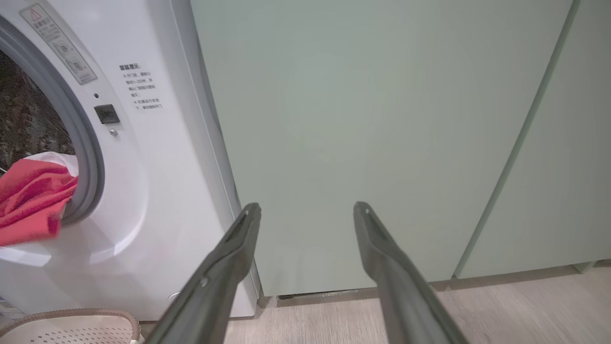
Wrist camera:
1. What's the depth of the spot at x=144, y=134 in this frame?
282mm
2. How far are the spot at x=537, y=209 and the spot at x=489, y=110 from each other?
259mm
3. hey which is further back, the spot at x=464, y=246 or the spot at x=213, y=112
the spot at x=464, y=246
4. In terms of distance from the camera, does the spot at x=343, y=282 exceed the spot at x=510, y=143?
yes
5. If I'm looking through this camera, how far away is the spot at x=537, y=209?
422mm
